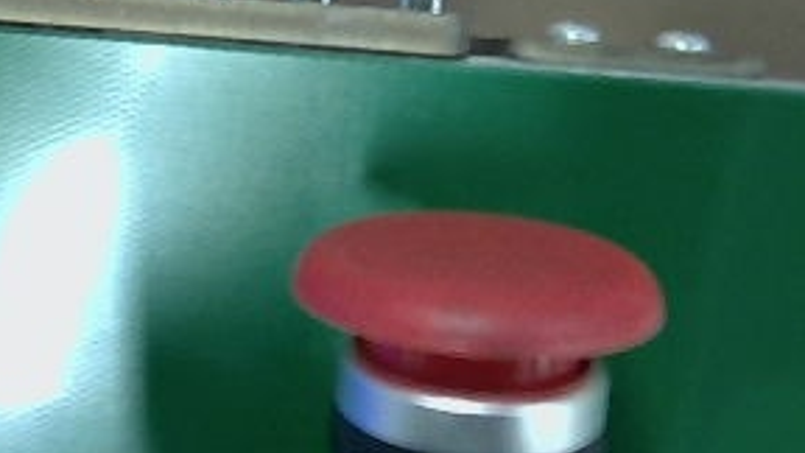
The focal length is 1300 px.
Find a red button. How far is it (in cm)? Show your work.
Position in the image: (459, 300)
Endpoints: (303, 303), (663, 303)
Apparent span = 663 - 303 = 360 px
Physical span ≈ 3.9 cm
Distance from the camera = focal length × physical span / apparent span = 1300 × 3.9 / 360 = 14.1 cm
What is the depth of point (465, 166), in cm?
17.0
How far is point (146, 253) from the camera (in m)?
0.172
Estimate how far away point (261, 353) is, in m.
0.173
